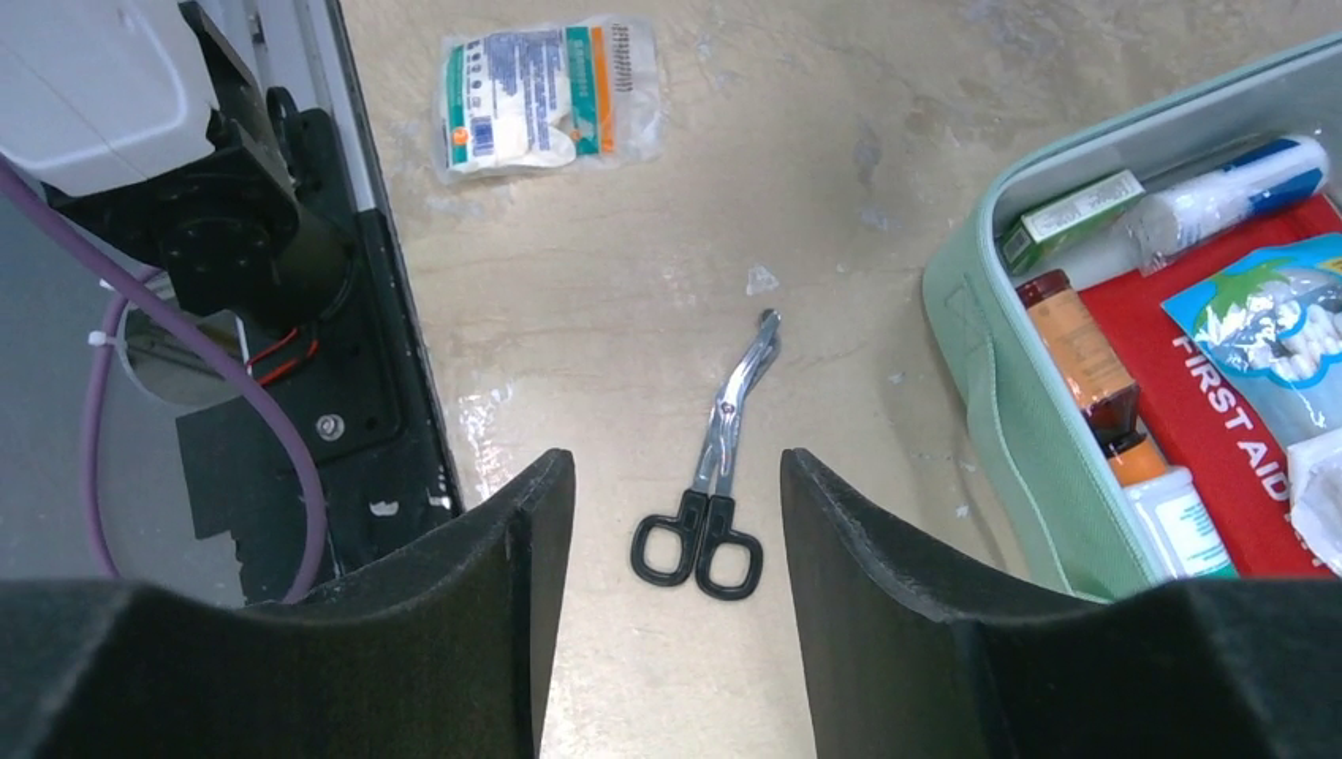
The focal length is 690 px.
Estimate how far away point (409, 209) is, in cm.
38.4
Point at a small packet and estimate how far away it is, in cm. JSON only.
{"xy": [546, 94], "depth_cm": 38.2}
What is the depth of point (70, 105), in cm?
19.9
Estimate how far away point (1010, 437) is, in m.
0.294
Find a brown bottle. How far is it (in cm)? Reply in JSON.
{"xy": [1097, 378], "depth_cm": 28.7}
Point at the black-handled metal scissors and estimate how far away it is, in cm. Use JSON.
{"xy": [701, 522], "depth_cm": 33.4}
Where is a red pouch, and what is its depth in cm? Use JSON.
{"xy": [1209, 430], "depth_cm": 30.7}
